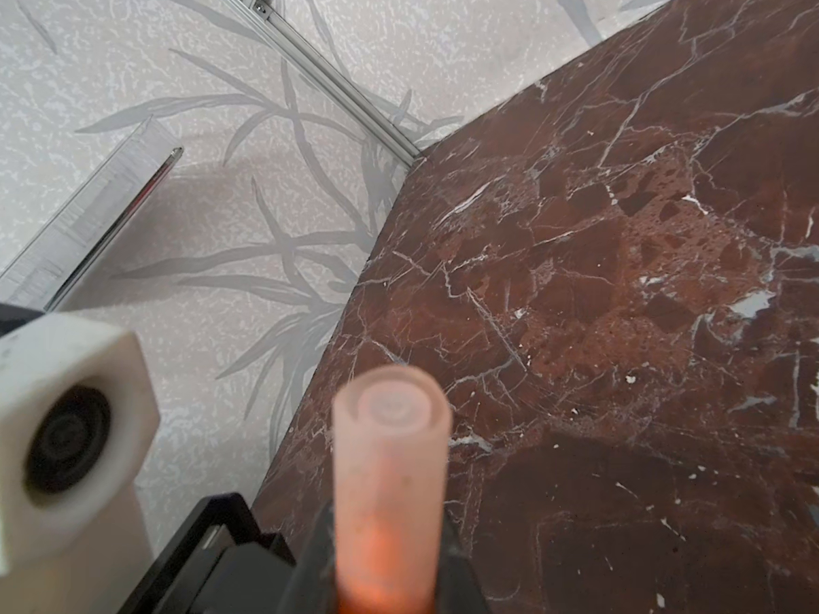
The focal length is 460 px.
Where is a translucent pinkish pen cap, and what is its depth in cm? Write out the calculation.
Pixel: (382, 569)
Edge pixels: (334, 515), (442, 515)
Span in pixels = 442 − 334 = 108 px
Actual span ≈ 1.5 cm
Depth = focal length × actual span / span in pixels = 460 × 1.5 / 108 = 6.4 cm
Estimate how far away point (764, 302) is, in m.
0.26
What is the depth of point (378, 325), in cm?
61.7
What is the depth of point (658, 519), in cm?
24.3
